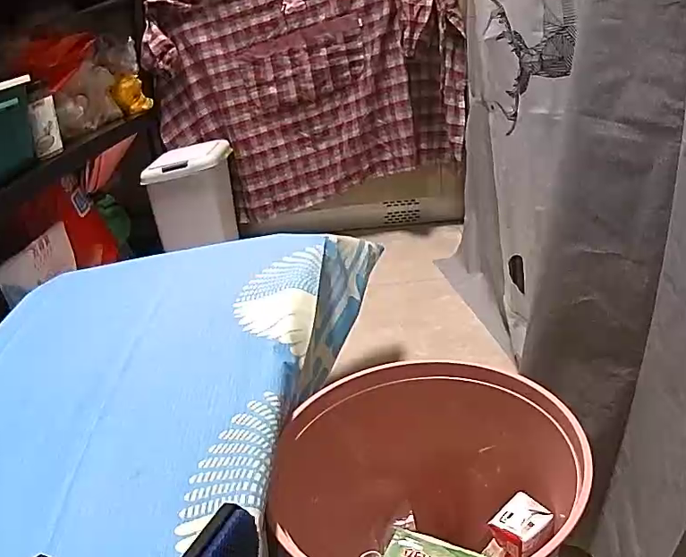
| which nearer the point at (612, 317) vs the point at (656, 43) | The point at (656, 43). |
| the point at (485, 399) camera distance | 0.478 metres. |
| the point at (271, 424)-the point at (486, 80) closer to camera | The point at (271, 424). |
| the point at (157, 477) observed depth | 0.367 metres. |
